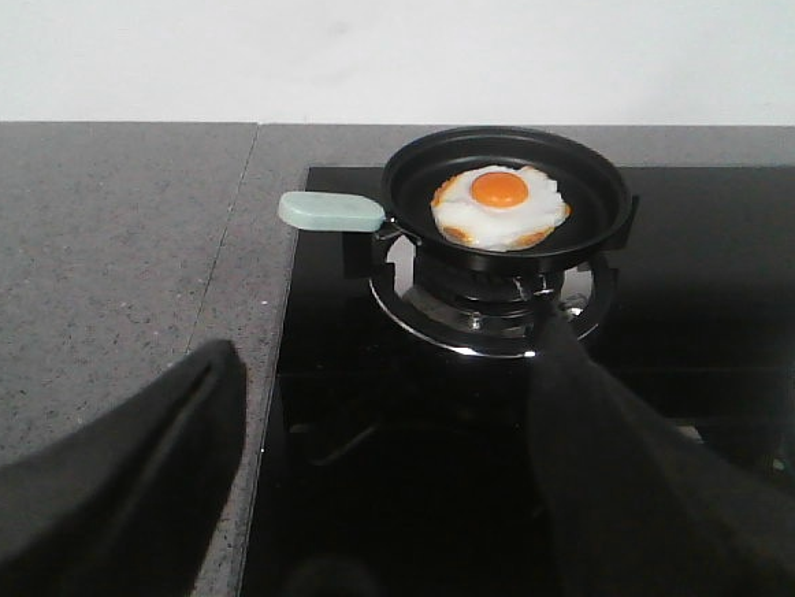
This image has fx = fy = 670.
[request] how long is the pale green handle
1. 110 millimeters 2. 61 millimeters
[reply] 2
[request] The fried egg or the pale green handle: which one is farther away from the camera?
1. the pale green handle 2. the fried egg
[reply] 2
